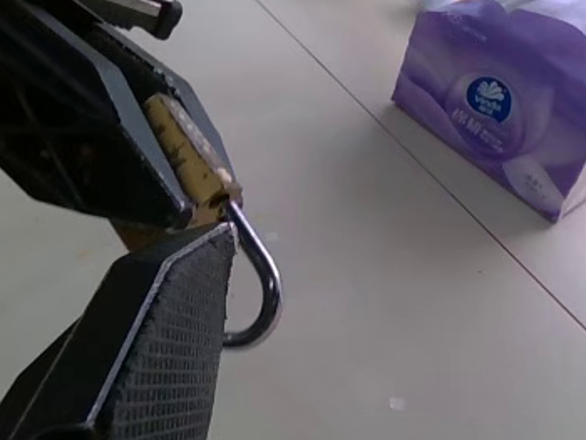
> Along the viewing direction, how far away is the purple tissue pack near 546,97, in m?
0.297 m
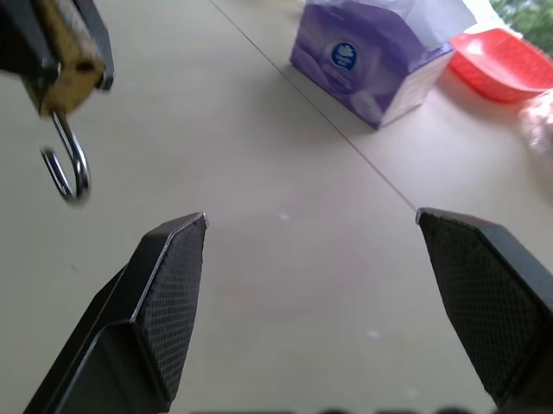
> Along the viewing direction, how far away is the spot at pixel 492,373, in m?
0.066 m
